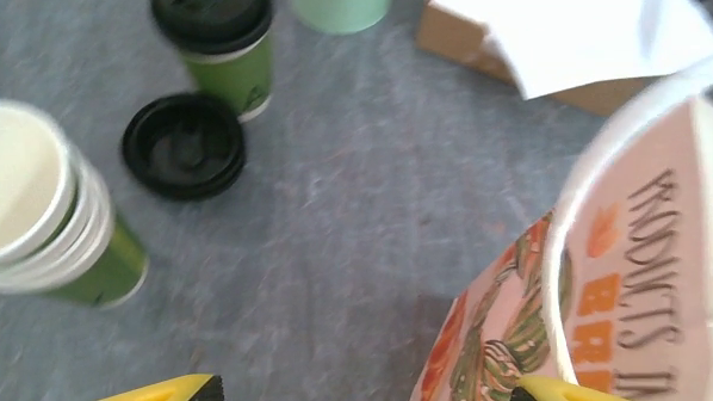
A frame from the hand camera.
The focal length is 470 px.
If the takeout coffee were slid left in the camera's view with the gripper held still, would the two get closer? Return JSON.
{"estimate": "no"}
Say the loose black lid is blown rightward. Does it drift toward the edge or the middle of the image? Return JSON.
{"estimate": "the middle"}
A horizontal line sweeps up the photo from the bottom edge. Which of the loose black lid or the takeout coffee does it touch first? Return JSON.
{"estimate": "the loose black lid"}
